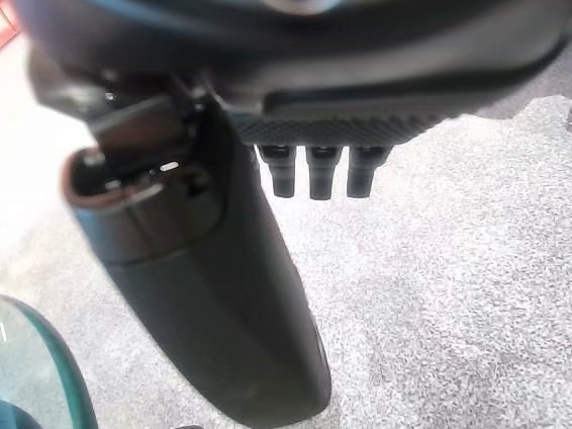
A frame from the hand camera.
(1) From the viewpoint of this shot, is the surface at [180, 292] under 3 cm away? Reply YES or NO.
Solution: NO
(2) From the camera, how far is the surface at [287, 115] in centimeters? Just the number.
Solution: 6.2
(3) Distance between the surface at [316, 380] and the surface at [306, 78] please
(in centimeters) Just the number.
Solution: 8.7
(4) Let me know the depth of the surface at [362, 226]. (in centimeters) Just the number.
Solution: 53.1
